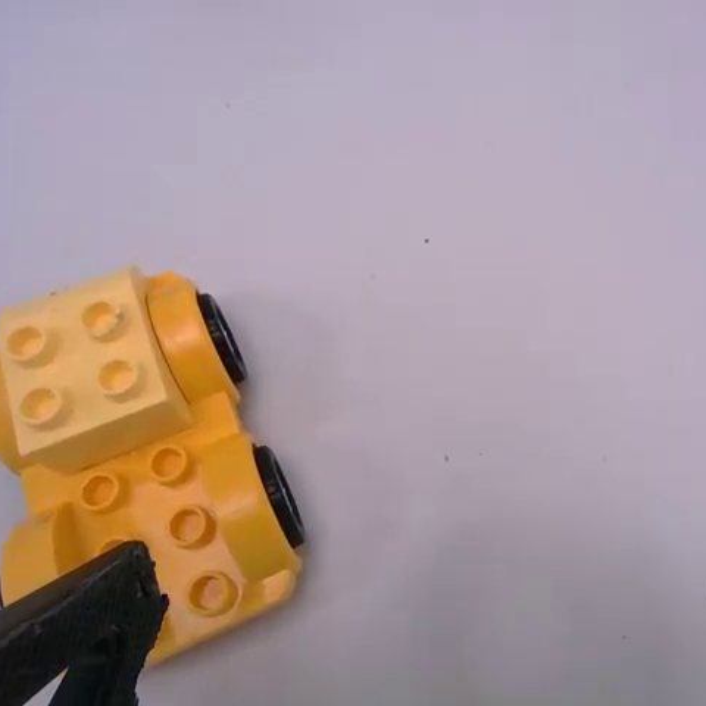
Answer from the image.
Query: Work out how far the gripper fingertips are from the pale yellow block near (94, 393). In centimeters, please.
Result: about 8.7 centimeters
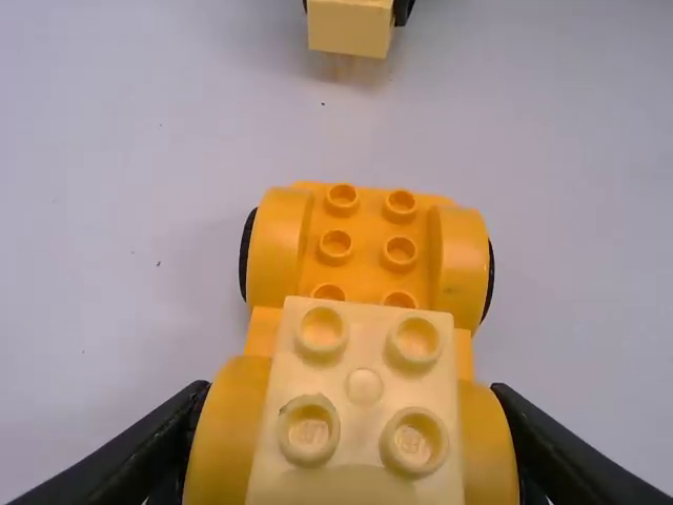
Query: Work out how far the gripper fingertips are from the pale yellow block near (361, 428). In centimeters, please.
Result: about 3.1 centimeters
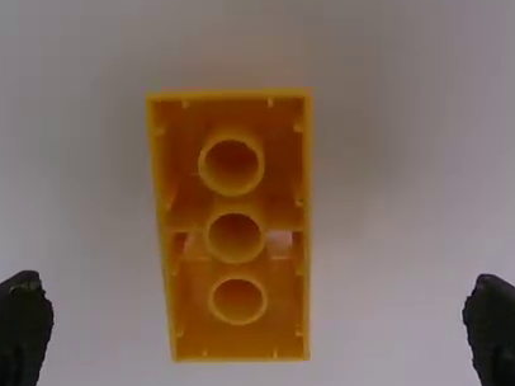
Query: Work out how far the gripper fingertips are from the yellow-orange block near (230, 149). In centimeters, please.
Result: about 3.0 centimeters
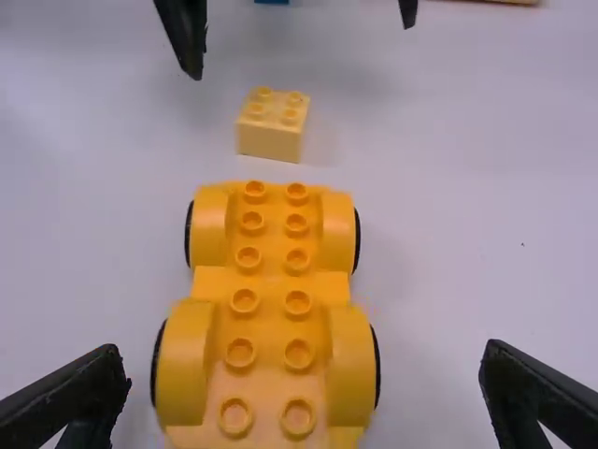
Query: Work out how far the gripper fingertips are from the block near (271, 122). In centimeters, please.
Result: about 12.1 centimeters
